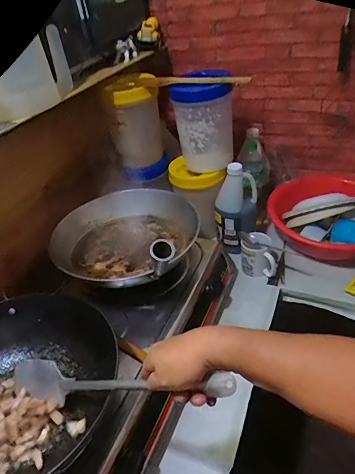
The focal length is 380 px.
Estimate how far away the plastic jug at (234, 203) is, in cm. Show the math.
Edges: (239, 163), (233, 252)
Actual size ≈ 25.0 cm
Size in pixels = sqrt((239 - 233)^2 + (252 - 163)^2) = 89 px
Depth = focal length * actual size / size in pixels = 380 * 25.0 / 89 = 106.7 cm
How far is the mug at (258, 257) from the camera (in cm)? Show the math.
Edges: (257, 231), (257, 277)
Actual size ≈ 12.5 cm
Size in pixels = 277 - 231 = 46 px
Depth = focal length * actual size / size in pixels = 380 * 12.5 / 46 = 103.3 cm
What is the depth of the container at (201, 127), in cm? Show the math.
Edges: (199, 70), (205, 173)
Actual size ≈ 28.1 cm
Size in pixels = sqrt((205 - 199)^2 + (173 - 70)^2) = 103 px
Depth = focal length * actual size / size in pixels = 380 * 28.1 / 103 = 103.7 cm
